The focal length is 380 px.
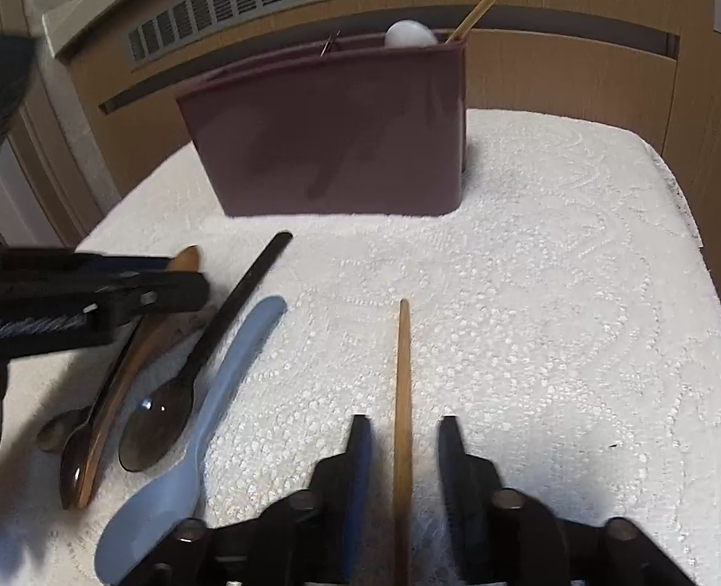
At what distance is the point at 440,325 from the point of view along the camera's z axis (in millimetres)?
167

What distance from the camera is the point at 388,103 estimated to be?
183 mm

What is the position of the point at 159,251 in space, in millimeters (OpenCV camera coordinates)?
(-158, -35, 270)

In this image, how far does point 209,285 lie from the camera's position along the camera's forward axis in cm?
17.3

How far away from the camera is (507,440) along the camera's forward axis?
12.2 cm

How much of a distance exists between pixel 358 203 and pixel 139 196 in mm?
300

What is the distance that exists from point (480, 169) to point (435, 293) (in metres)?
0.137

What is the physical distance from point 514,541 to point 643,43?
0.448 m

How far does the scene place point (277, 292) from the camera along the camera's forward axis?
8.08 inches

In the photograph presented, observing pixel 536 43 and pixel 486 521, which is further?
pixel 536 43

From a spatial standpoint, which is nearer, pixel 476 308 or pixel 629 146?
pixel 476 308

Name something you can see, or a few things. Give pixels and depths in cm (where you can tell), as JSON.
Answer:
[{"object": "white spoon", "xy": [411, 34], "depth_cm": 15.4}, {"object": "wooden spoon", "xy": [124, 365], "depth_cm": 16.0}, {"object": "wooden chopstick", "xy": [402, 378], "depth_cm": 15.0}, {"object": "purple utensil caddy", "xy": [337, 137], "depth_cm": 20.6}, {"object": "light blue spoon", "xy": [208, 422], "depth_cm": 14.8}, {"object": "white lace cloth", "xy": [560, 309]}]

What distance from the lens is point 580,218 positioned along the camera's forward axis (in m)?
0.205

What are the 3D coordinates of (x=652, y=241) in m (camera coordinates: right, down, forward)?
(0.174, -0.036, 0.180)

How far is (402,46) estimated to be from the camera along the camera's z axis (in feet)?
0.518

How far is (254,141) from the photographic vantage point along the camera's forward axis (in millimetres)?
223

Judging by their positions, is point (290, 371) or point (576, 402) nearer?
point (576, 402)

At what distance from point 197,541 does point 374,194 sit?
0.205m
